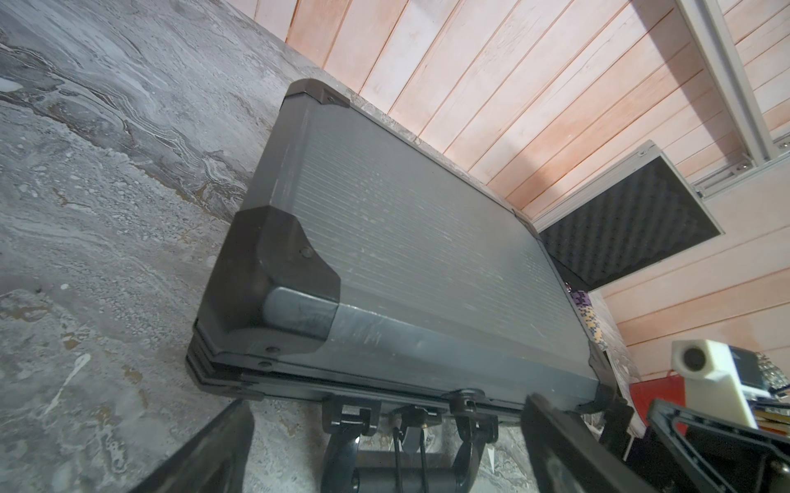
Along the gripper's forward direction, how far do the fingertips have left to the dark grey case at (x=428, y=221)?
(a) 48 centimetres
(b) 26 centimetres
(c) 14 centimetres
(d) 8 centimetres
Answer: c
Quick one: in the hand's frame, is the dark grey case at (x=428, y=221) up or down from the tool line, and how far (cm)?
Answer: Up: 1 centimetre.
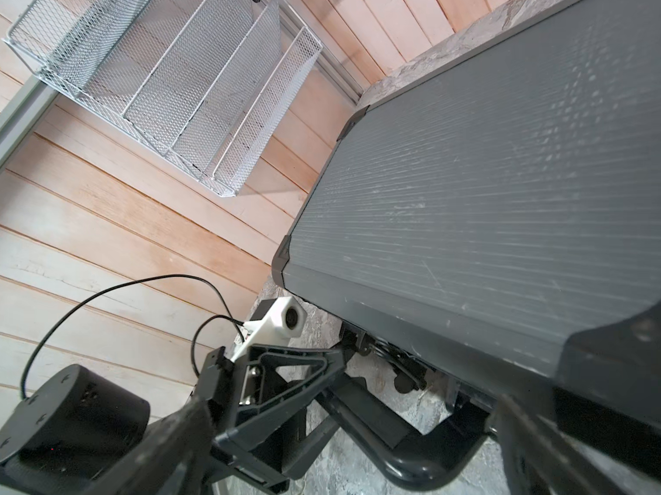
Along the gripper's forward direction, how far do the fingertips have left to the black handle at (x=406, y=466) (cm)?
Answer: 2 centimetres.
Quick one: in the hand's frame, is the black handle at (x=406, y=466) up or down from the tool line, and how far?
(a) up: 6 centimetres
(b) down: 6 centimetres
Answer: b
